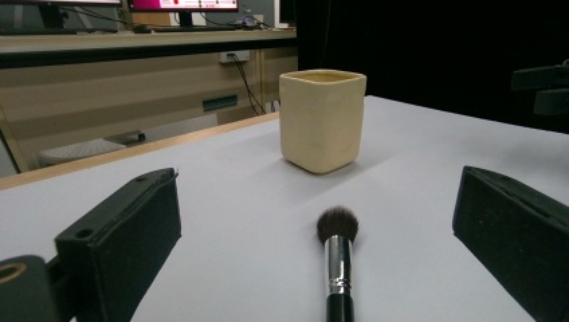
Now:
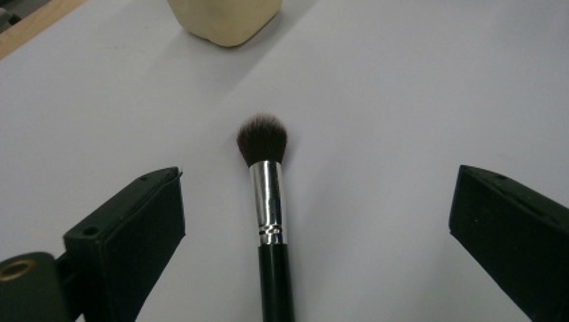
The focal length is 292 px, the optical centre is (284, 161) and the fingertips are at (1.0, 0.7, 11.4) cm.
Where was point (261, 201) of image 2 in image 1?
[333, 262]
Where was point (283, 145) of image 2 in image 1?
[355, 231]
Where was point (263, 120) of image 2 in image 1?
[343, 208]
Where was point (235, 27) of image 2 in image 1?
[324, 160]
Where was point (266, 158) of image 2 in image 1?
[341, 234]
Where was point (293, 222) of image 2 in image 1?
[358, 286]
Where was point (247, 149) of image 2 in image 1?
[327, 226]
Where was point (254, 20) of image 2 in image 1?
[337, 160]
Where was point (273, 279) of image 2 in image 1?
[342, 320]
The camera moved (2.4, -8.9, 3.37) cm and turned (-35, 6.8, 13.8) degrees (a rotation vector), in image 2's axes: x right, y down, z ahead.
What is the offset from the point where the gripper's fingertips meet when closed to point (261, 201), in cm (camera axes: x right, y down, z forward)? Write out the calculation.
Match in image 1: (333, 262)
Lens distortion: small
Without the rotation = (333, 262) rotated by (35, -6.8, -13.8) degrees = (297, 69)
Disparity in y = 69 - 201 = -132 px
Pixels from centre = 69 - 161 = -92 px
Depth = (focal length * move down - pixels from centre * move ahead) / disparity = (292 * (-8.9) - (-92) * 3.37) / (-132) = (-2598.8 - (-310.04)) / (-132) = -2288.76 / (-132) = 17.3 cm
Right of the camera = (x - centre x) * depth / focal length = (261 - 284) * 17.3 / 292 = -1.4 cm
Down from the camera = (y - centre y) * depth / focal length = (201 - 161) * 17.3 / 292 = 2.4 cm
From the fingertips = (right, down, depth) - fingertips = (-1.4, 2.4, 17.3) - (1.0, 0.7, 11.4) = (-2.4, 1.7, 5.9) cm
If I closed now, would that point be between the fingertips? no
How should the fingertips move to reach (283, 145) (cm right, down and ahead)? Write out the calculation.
Match in image 1: (355, 231)
Lens distortion: small
Without the rotation = (355, 231) rotated by (35, -6.8, -13.8) degrees = (314, 32)
Disparity in y = 32 - 145 = -113 px
Pixels from centre = 32 - 161 = -129 px
Depth = (focal length * move down - pixels from centre * move ahead) / disparity = (292 * (-8.9) - (-129) * 3.37) / (-113) = (-2598.8 - (-434.73)) / (-113) = -2164.07 / (-113) = 19.2 cm
Right of the camera = (x - centre x) * depth / focal length = (283 - 284) * 19.2 / 292 = -0.1 cm
Down from the camera = (y - centre y) * depth / focal length = (145 - 161) * 19.2 / 292 = -1.1 cm
From the fingertips = (right, down, depth) - fingertips = (-0.1, -1.1, 19.2) - (1.0, 0.7, 11.4) = (-1.1, -1.8, 7.8) cm
If I closed now, would that point be between the fingertips? no
